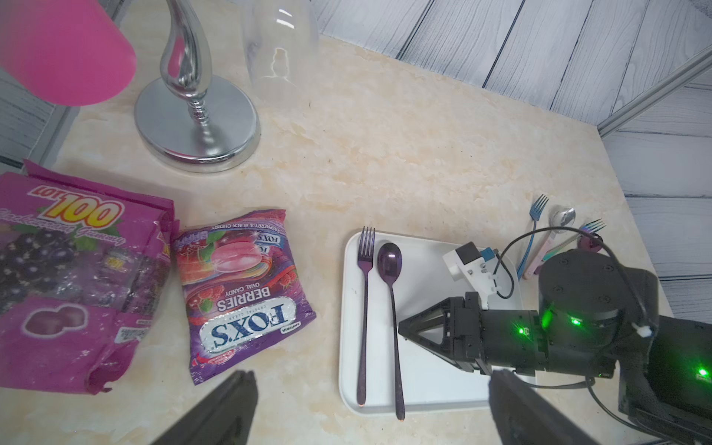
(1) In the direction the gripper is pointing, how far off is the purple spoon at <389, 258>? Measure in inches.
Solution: 9.3
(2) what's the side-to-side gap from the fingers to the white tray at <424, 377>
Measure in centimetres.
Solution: right by 8.0
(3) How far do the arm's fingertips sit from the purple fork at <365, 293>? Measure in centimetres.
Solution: 24.3
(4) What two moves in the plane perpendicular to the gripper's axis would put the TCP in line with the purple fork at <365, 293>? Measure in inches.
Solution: right by 0.1, down by 5.2
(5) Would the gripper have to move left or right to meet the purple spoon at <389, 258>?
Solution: right
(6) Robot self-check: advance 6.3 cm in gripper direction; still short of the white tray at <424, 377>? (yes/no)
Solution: yes
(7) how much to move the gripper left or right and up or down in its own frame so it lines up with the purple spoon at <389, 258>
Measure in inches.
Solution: right by 1.5, down by 3.9
